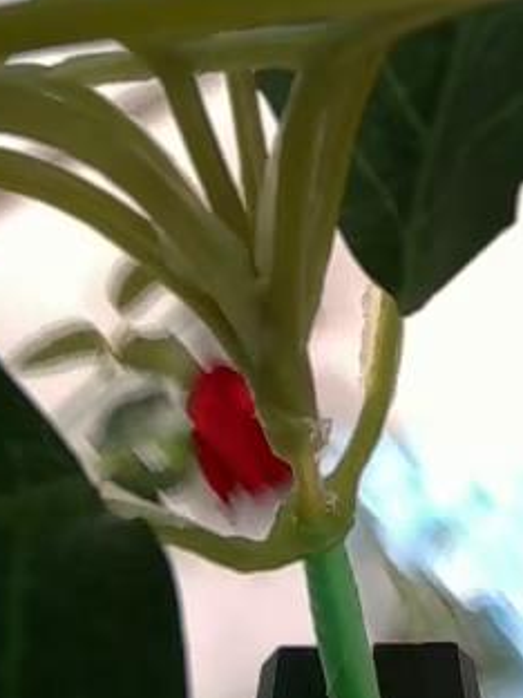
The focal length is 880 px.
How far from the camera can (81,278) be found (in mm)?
632

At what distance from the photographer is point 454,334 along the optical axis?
0.511 metres

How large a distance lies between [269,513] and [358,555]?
0.055m

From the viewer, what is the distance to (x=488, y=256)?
533 mm

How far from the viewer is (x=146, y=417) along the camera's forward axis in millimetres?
534

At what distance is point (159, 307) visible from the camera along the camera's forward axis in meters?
0.595

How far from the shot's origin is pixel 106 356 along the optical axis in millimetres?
588

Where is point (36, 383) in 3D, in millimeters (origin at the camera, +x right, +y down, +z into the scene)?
(-144, 20, 592)

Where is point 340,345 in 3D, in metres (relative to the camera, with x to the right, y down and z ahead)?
(0.048, -0.003, 0.533)

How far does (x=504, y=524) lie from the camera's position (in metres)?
0.371

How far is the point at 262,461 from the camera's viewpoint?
1.495ft

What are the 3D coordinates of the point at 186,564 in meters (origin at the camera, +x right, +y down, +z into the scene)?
(-0.038, 0.113, 0.491)

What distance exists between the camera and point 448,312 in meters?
0.521
